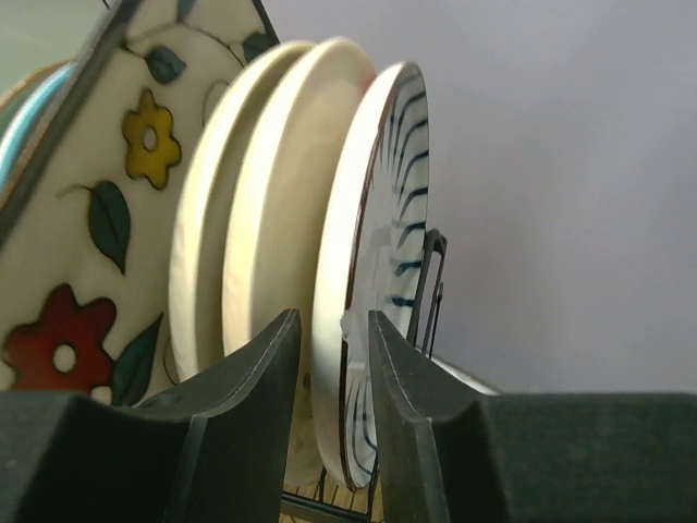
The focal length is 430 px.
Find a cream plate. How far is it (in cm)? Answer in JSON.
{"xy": [214, 169], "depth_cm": 13.2}
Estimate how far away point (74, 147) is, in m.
0.120
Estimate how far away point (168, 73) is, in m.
0.162
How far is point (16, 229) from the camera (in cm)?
10.7
